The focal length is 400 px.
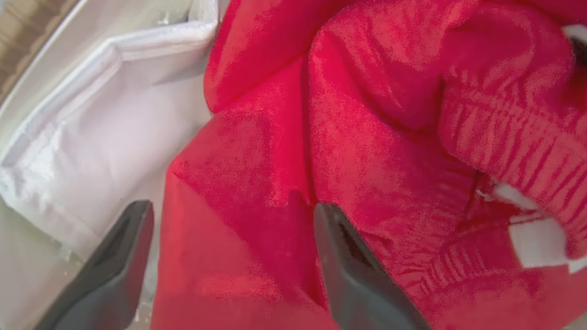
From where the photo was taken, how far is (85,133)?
0.394ft

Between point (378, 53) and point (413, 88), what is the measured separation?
0.01 meters

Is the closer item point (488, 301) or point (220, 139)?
point (220, 139)

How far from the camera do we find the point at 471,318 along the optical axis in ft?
0.53

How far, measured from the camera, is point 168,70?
14.2cm

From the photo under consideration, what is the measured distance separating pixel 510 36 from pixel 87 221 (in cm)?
13.5

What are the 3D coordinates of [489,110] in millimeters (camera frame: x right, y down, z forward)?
(52, -14, 118)

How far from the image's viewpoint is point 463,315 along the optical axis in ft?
0.53

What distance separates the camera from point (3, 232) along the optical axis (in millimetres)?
100

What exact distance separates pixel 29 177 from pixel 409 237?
0.408 feet

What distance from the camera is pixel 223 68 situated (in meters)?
0.14

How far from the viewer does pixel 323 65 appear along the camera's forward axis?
137 mm

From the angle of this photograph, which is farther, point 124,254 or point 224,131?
point 224,131

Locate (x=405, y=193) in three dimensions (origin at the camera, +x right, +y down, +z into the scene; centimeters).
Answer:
(3.7, 1.0, 13.9)

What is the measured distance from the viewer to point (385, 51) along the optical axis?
5.05 inches

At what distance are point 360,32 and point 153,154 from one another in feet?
0.28

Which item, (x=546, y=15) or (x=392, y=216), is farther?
(x=392, y=216)

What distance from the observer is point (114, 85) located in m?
0.12

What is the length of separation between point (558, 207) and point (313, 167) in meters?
0.07

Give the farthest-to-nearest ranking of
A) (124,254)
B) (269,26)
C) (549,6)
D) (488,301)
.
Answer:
(488,301), (269,26), (549,6), (124,254)

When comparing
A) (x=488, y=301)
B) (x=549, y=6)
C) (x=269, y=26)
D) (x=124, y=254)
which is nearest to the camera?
(x=124, y=254)

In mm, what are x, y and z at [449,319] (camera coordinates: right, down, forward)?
(59, 59, 158)
